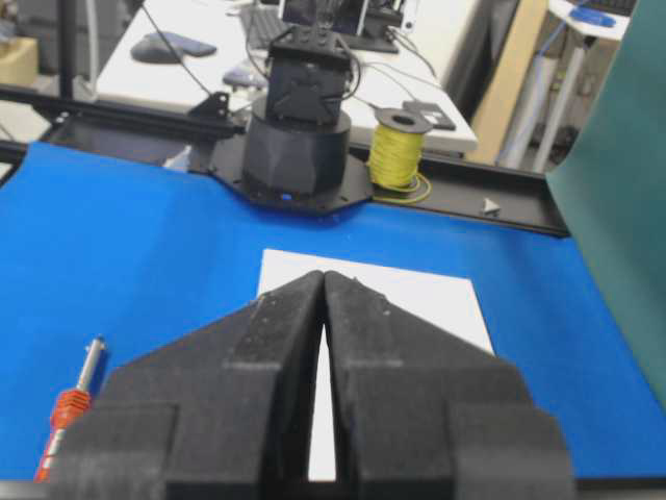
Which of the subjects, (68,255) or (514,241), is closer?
(68,255)

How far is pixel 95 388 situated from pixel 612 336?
50.0 centimetres

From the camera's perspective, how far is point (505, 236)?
2.741 feet

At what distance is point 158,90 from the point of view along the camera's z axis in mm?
1076

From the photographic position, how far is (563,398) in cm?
59.3

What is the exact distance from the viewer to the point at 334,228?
76.7cm

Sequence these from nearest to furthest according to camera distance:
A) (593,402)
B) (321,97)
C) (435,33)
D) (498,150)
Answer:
(593,402) < (321,97) < (435,33) < (498,150)

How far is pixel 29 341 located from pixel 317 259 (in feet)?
0.950

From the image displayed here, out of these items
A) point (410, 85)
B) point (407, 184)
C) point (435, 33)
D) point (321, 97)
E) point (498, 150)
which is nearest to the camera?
point (321, 97)

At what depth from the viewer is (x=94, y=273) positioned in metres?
0.619

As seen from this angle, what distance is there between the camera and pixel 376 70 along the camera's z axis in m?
1.405

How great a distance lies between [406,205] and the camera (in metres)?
0.860

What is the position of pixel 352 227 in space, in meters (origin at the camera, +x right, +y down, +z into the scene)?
(0.027, -0.037, 0.778)

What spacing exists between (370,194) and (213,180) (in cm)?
19.3

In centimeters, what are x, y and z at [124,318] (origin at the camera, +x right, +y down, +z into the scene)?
(-17.4, 5.0, 57.4)

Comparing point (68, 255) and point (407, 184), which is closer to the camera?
point (68, 255)

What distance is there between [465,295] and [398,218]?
163 mm

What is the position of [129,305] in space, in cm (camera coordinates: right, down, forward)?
(-17.3, 4.0, 58.9)

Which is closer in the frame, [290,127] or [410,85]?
[290,127]

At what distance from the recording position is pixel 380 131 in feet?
2.765

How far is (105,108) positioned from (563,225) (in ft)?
2.111

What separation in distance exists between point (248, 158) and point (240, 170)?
28 mm

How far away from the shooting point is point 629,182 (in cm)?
72.3
